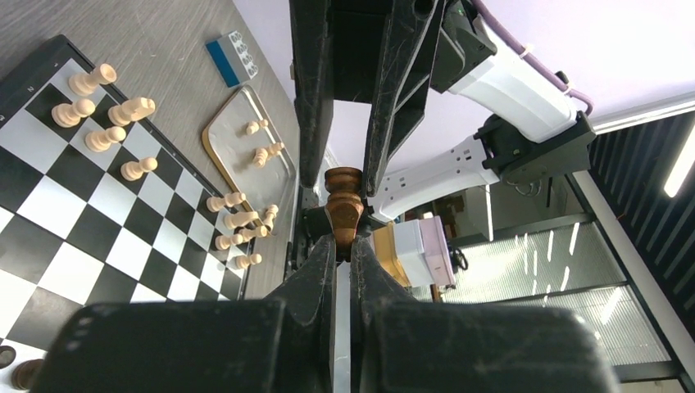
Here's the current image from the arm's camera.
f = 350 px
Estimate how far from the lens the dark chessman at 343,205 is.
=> Roughly 14.5 centimetres.
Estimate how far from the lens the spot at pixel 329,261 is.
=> Roughly 10.8 centimetres.
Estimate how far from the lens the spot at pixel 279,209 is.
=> Roughly 57.9 centimetres.
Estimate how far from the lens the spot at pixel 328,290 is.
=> Roughly 8.7 centimetres.
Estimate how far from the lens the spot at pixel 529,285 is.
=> Roughly 358.6 centimetres.
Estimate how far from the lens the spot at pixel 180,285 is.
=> Roughly 32.0 centimetres.
